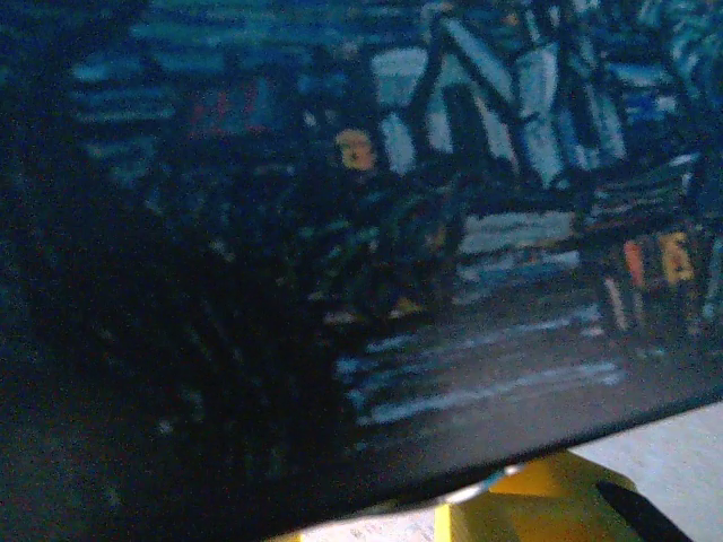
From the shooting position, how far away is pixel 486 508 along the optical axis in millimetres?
58

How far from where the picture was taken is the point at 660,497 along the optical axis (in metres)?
0.318

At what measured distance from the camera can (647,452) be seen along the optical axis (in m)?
0.300

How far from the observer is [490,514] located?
58 mm

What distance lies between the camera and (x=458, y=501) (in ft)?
0.191

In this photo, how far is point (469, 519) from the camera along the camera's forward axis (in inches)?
2.28

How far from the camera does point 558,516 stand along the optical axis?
0.055m

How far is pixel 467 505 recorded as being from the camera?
58 mm

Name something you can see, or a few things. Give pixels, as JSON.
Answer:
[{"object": "painted lid", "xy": [475, 225]}]
